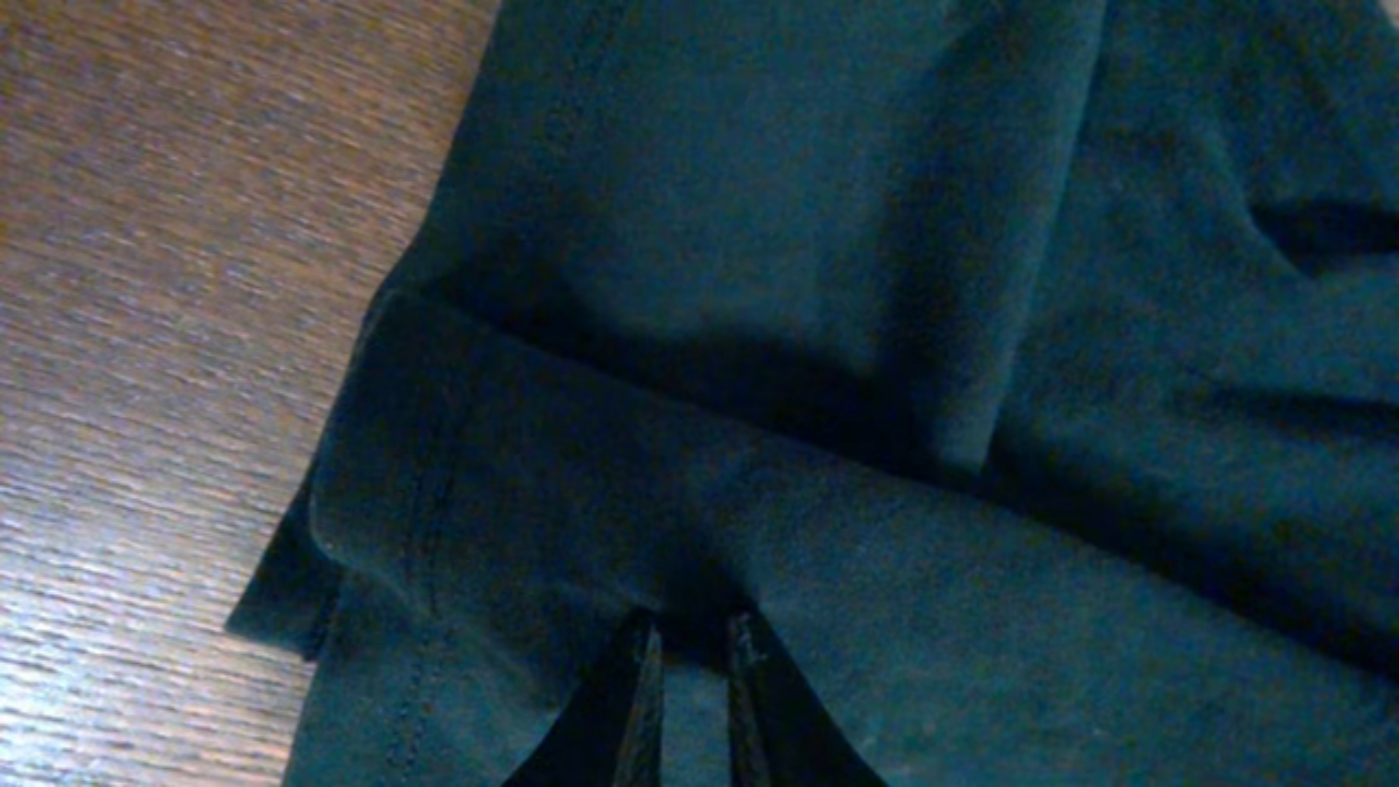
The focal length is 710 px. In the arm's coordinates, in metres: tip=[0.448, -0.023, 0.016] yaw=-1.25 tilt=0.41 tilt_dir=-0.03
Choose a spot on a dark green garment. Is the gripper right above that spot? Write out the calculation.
Dark green garment: at (882, 335)
Going straight down, the gripper lands at: (693, 645)
Error right in the picture ≈ 0.032 m
Error up in the picture ≈ 0.042 m
Picture right, in the arm's axes = (cos(yaw), sin(yaw)) = (cos(-1.25), sin(-1.25)) = (0.315, -0.949)
Picture up, in the arm's axes = (-sin(yaw), cos(yaw)) = (0.949, 0.315)
Move = error right * picture right + error up * picture up = 0.032 * (0.315, -0.949) + 0.042 * (0.949, 0.315) = (0.050, -0.017) m
New position = tip + move = (0.448, -0.023) + (0.050, -0.017) = (0.498, -0.040) m
Distance to move = sqrt(0.050^2 + (-0.017)^2) = 0.053 m
Lined up (within 0.02 m)? 0.053 >= 0.02, so no
